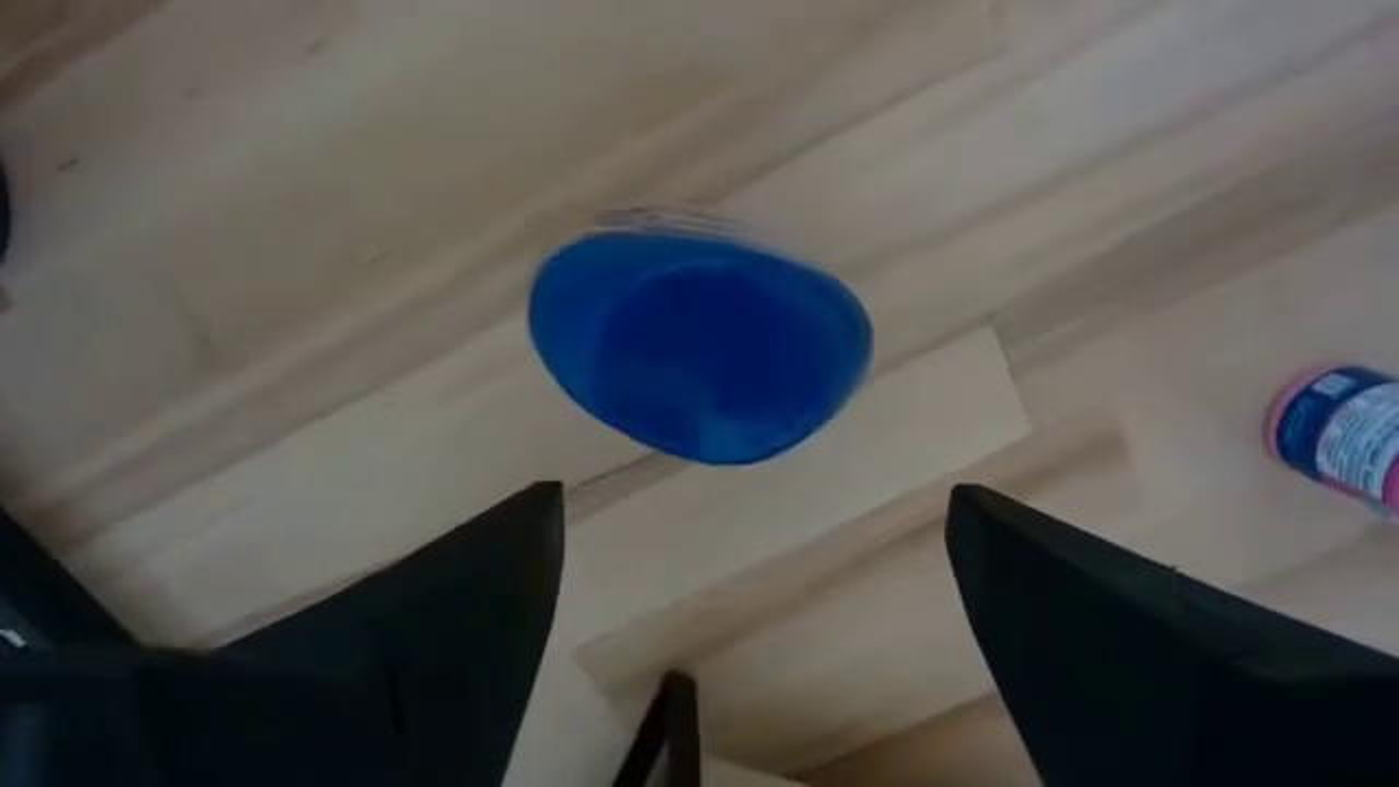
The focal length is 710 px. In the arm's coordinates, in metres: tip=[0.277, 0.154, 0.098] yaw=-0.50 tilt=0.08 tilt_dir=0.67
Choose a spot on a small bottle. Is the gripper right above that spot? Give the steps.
Small bottle: at (1334, 416)
Spot straight below the gripper: (755, 470)
Error right in the picture ≈ 0.182 m
Error up in the picture ≈ -0.016 m (measured parallel to the ground, though from here the point appears above the landing spot)
Picture right, in the arm's axes = (cos(yaw), sin(yaw)) = (cos(-0.50), sin(-0.50)) = (0.878, -0.479)
Picture up, in the arm's axes = (-sin(yaw), cos(yaw)) = (0.479, 0.878)
Move = error right · picture right + error up · picture up = 0.182 · (0.878, -0.479) + (-0.016) · (0.479, 0.878) = (0.152, -0.101) m
Goal = tip + move = (0.277, 0.154) + (0.152, -0.101) = (0.429, 0.053) m
Length of the move = √(0.152² + (-0.101)²) = 0.182 m
Lined up (within 0.02 m)? 0.182 ≥ 0.02, so no
